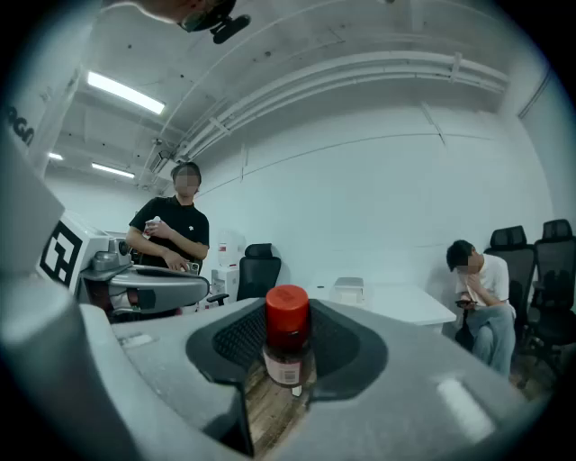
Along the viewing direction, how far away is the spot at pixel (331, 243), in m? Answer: 1.22m
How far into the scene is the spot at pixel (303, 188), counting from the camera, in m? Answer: 1.42m
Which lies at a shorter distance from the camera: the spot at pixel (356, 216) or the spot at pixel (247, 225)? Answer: The spot at pixel (356, 216)
